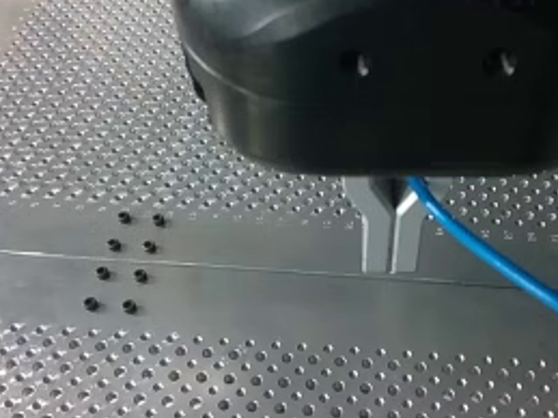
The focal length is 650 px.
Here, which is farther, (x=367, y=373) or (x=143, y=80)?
(x=143, y=80)

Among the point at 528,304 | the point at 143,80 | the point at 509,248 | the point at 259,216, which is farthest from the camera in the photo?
the point at 143,80

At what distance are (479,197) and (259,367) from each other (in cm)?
25.7

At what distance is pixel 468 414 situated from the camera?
451mm

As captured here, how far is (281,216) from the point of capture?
58.4 cm

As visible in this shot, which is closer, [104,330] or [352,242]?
[104,330]

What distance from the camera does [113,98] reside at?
0.705 metres

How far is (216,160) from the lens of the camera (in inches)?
25.02

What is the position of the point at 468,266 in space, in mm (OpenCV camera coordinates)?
(159, 48, 536)

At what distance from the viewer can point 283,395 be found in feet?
1.539

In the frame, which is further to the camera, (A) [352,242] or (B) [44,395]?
(A) [352,242]

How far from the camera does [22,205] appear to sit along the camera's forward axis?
608 mm

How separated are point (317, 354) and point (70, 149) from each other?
328mm

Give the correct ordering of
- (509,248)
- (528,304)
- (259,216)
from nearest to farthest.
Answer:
(528,304), (509,248), (259,216)

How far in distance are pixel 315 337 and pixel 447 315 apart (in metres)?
0.105

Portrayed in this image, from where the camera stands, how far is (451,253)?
546 millimetres

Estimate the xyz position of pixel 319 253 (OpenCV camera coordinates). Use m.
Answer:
(0.035, 0.038, 0.554)

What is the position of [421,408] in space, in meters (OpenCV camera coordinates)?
(0.101, 0.142, 0.456)

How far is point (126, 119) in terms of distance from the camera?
0.682 m

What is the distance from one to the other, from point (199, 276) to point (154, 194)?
0.345 feet

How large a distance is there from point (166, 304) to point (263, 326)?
0.263 feet

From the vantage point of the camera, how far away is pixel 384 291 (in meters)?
0.524
